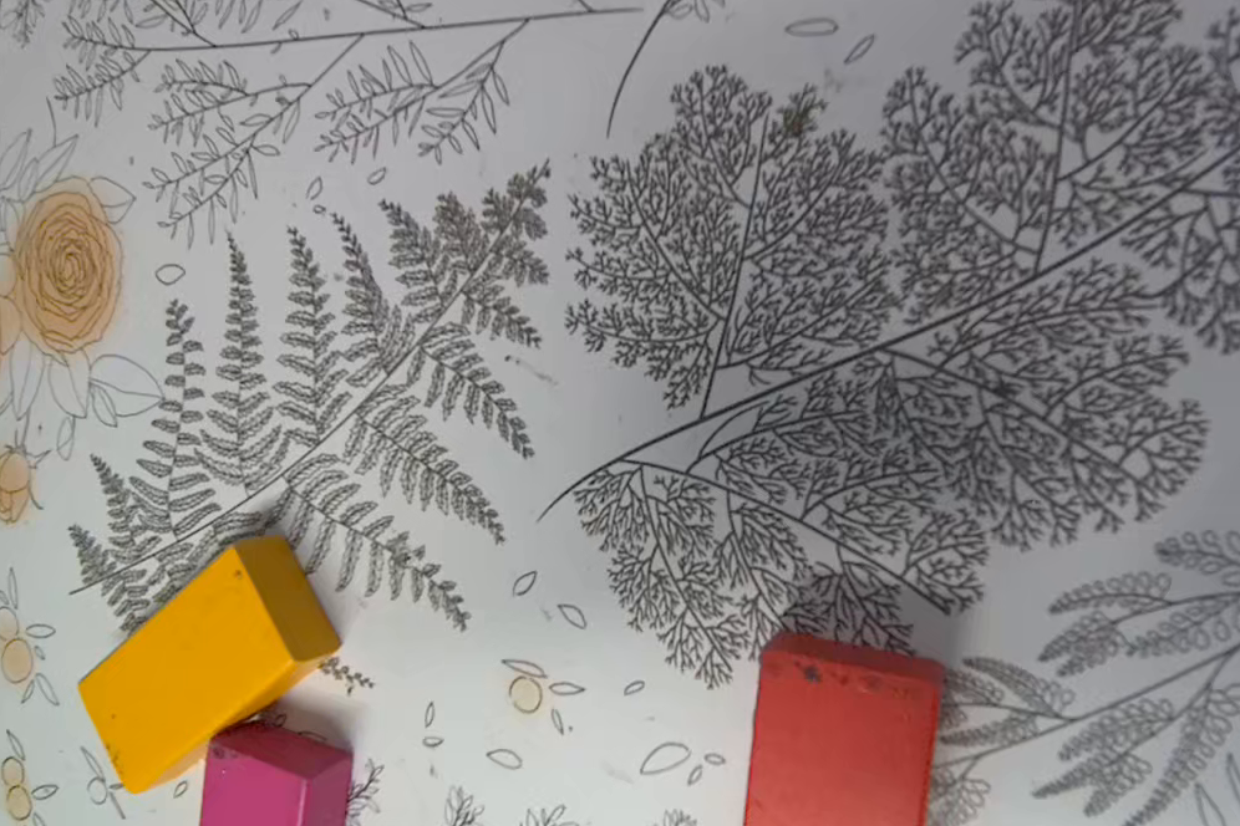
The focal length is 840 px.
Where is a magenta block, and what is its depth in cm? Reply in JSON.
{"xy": [274, 778], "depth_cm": 18.0}
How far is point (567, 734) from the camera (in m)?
0.17
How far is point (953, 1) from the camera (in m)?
0.14
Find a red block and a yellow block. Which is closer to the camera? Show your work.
Red block: at (847, 715), depth ~ 13.8 cm
Yellow block: at (240, 632), depth ~ 18.1 cm
Depths: 13.8 < 18.1
Closer to the camera: red block
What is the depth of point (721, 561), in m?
0.16
